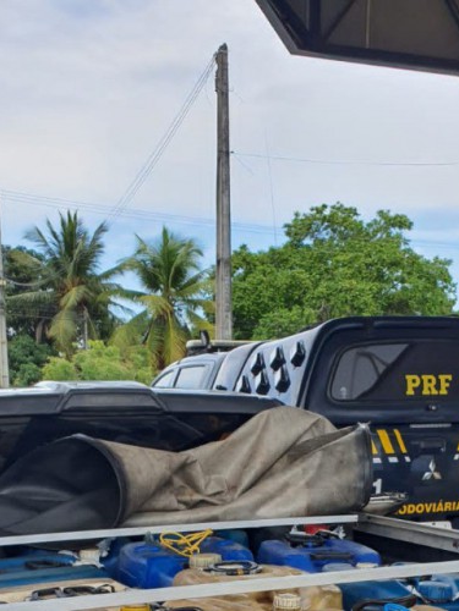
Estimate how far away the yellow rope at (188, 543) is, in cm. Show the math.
Edges: (157, 538), (212, 534)
Actual size ≈ 18.2 cm
Size in pixels = √((212 − 157)² + (538 − 534)²) = 55 px
Focal length ≈ 860 px
Distance = focal length × actual size / size in pixels = 860 × 18.2 / 55 = 284.6 cm
